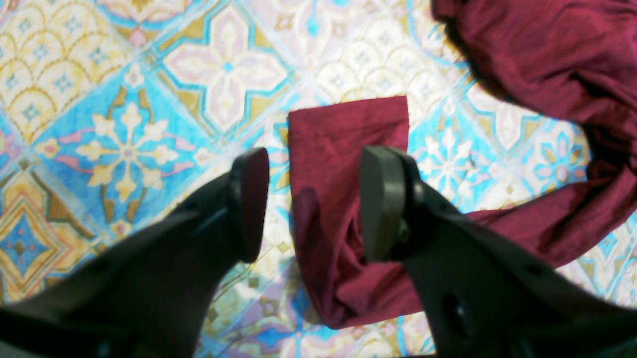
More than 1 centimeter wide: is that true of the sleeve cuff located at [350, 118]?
Yes.
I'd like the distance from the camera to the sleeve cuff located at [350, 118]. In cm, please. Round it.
I'd say 22 centimeters.
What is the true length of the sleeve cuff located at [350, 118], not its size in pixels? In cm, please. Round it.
Probably 10 centimeters.
